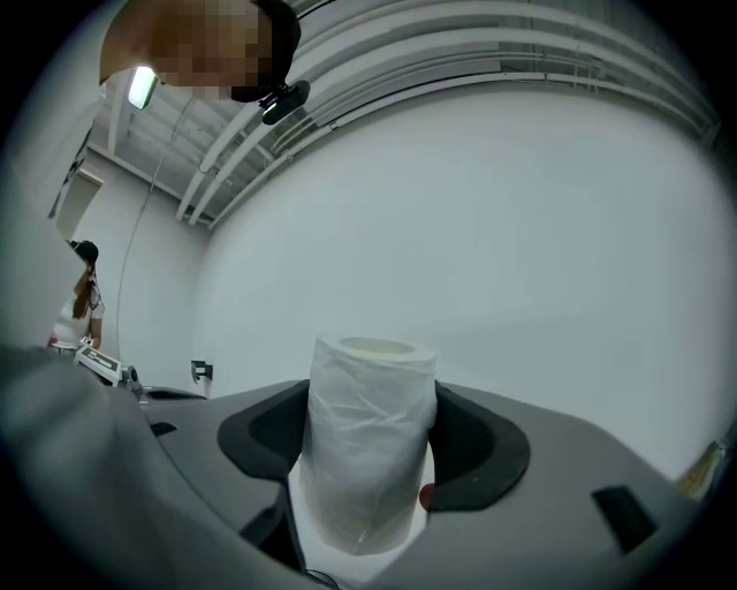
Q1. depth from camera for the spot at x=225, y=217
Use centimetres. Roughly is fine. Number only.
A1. 149

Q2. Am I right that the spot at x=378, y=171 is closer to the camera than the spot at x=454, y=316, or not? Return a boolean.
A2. False

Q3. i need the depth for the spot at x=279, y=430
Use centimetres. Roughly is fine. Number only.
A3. 7

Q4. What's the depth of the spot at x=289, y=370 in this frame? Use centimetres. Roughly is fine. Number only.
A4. 51

